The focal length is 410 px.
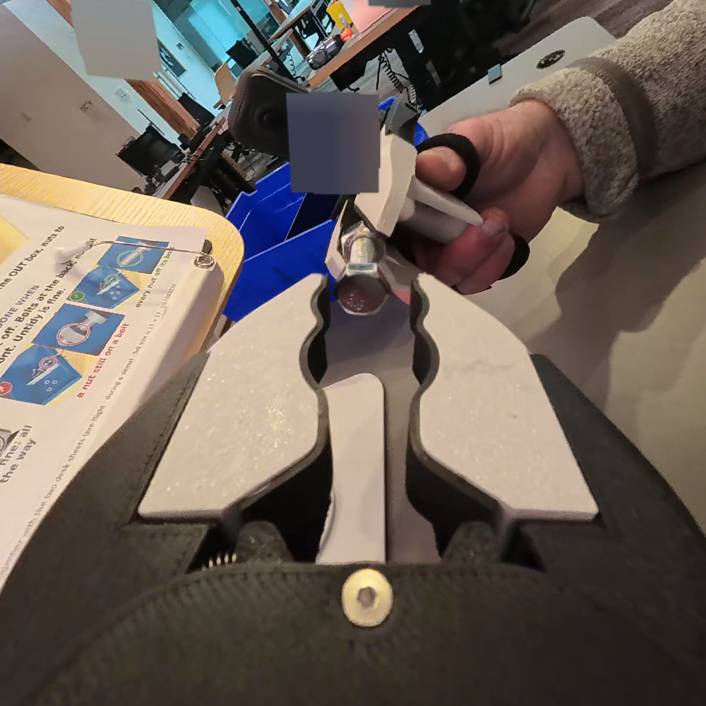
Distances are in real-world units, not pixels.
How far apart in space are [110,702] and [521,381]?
0.077 meters

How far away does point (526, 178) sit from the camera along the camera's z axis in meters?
0.237

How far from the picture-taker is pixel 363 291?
0.134 meters

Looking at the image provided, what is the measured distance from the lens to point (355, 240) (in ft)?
0.488

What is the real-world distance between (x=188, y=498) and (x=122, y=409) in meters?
0.150

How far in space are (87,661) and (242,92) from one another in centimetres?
25.9

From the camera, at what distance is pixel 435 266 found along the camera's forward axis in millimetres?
234

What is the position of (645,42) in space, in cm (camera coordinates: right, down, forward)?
(18.4, -19.6, 23.1)

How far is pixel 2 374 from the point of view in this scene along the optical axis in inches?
8.57

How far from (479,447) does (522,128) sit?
0.743ft

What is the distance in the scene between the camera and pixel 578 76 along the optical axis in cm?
23.1

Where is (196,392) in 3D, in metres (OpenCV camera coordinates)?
(-0.031, 0.007, 0.085)

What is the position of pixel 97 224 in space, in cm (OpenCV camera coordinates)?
(-17.7, -9.1, 28.6)

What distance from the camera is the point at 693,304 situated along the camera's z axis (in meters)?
0.235

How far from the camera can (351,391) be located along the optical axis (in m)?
0.373

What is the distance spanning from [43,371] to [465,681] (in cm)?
24.8

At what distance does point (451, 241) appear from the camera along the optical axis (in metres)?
0.228
